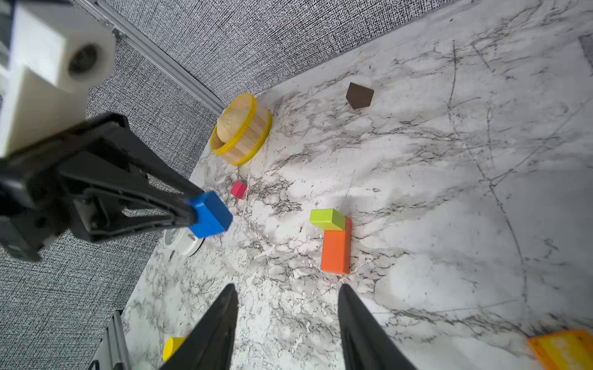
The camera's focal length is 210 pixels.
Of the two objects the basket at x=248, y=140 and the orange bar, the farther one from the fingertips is the basket.
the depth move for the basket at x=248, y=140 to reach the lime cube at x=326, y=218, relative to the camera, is closer
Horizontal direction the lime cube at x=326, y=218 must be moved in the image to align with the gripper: left.
